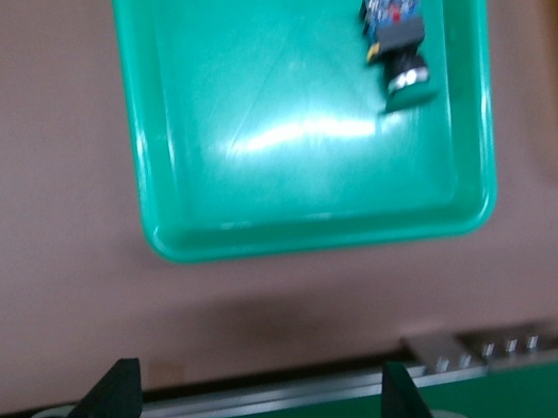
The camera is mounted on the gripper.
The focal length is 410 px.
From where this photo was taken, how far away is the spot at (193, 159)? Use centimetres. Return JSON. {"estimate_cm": 31.3}
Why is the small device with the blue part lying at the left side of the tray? It's actually toward the right side of the tray, near the top of the photo.
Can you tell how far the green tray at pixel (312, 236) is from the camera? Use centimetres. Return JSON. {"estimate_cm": 29.6}
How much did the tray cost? I can't tell the tray's price from a photo.
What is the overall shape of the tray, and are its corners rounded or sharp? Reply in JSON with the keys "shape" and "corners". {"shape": "rectangular", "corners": "rounded"}
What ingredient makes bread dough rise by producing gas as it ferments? Yeast
